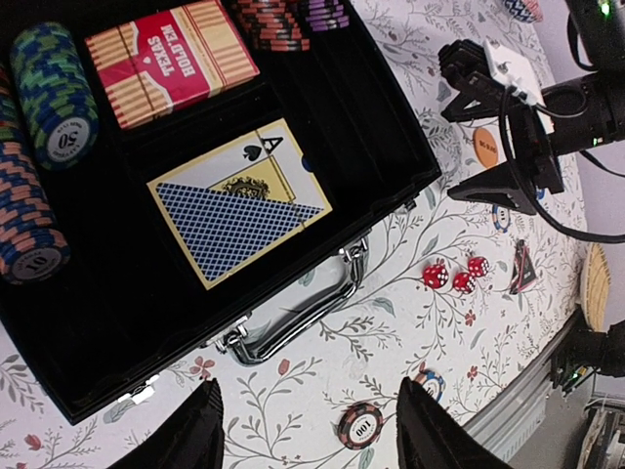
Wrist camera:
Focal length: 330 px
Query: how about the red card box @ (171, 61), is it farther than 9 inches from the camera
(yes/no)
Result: No.
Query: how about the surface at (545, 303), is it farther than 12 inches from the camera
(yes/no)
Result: Yes.
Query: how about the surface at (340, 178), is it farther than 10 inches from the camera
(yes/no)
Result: No.
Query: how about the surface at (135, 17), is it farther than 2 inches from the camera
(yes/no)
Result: Yes.
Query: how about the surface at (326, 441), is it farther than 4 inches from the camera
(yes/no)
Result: Yes.
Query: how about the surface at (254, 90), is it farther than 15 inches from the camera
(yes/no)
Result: No.
